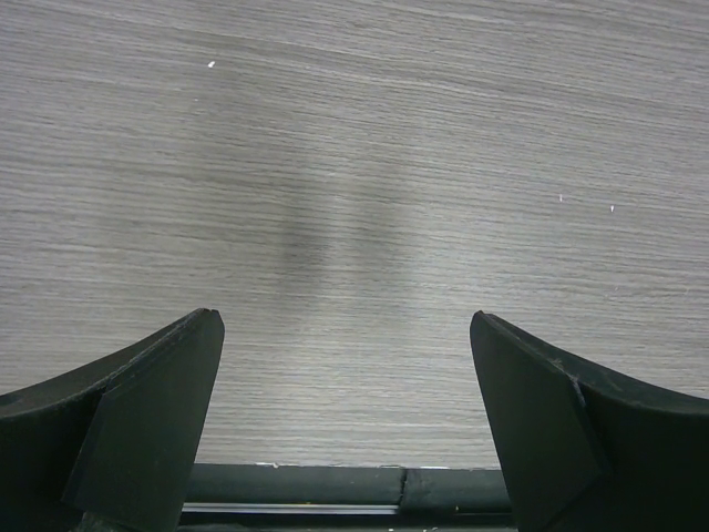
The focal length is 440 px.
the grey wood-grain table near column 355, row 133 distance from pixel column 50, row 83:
14.8 cm.
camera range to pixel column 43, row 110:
20.6 cm.
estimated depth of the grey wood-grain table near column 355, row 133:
22.9 cm.
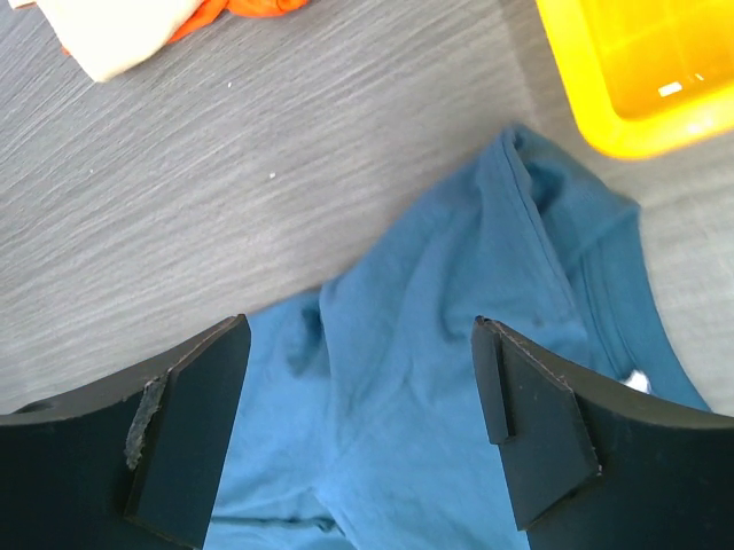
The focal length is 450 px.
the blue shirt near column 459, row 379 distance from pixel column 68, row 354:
38.0 cm.
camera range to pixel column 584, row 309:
21.7 cm.
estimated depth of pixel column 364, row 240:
26.9 cm.
